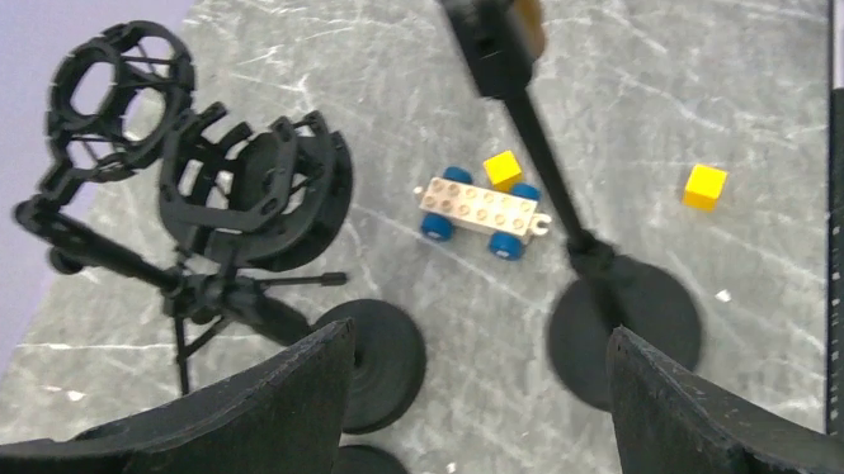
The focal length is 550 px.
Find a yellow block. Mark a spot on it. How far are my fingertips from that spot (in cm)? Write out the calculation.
Where the fingertips would meet: at (480, 336), depth: about 14.9 cm
Yellow block: at (707, 179), depth: about 43.1 cm
Forward = object depth - fingertip depth = 43.1 - 14.9 = 28.2 cm
Right of the fingertips: about 16.8 cm
Down from the fingertips: about -9.1 cm
Straight-line distance = sqrt(forward^2 + right^2 + down^2) = sqrt(28.2^2 + 16.8^2 + (-9.1)^2) = 34.1 cm
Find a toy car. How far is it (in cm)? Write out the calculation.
Location: (457, 204)
Opposite edges: (418, 197), (548, 229)
Apparent size = sqrt((548 - 418)^2 + (229 - 197)^2) = 134 px
True size: about 11.2 cm
Depth = focal length * true size / apparent size = 550 * 11.2 / 134 = 46.0 cm
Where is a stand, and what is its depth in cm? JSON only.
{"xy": [505, 28], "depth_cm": 16.6}
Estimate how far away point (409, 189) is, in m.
0.507
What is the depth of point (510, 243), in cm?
44.4
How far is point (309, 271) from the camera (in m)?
0.495
